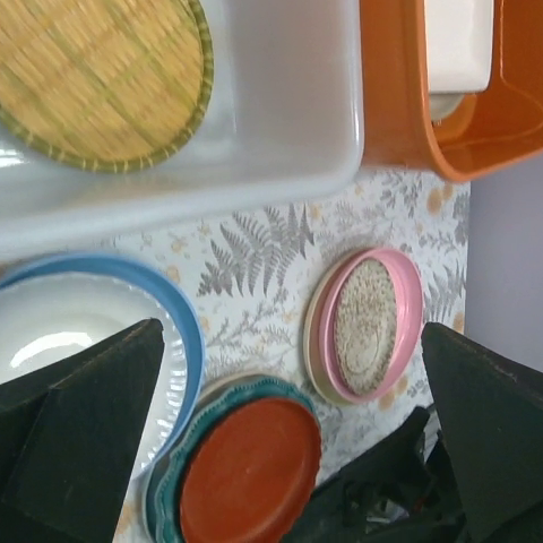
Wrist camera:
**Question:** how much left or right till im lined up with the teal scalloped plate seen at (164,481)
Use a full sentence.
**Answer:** The side offset from the fingertips to the teal scalloped plate seen at (164,481) works out to 4.5in left.

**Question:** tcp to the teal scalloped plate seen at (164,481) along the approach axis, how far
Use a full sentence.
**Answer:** In the pointing direction, the distance still to close between the jaws and the teal scalloped plate seen at (164,481) is 1.0in.

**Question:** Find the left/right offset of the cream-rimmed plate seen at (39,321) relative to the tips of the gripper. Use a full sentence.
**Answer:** The lateral shift required before the jaws line up with the cream-rimmed plate seen at (39,321) is 7.5in left.

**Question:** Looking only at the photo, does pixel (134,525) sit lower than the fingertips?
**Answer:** Yes.

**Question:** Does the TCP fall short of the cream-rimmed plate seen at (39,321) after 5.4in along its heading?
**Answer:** no

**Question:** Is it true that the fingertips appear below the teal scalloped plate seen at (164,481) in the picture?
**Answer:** No.

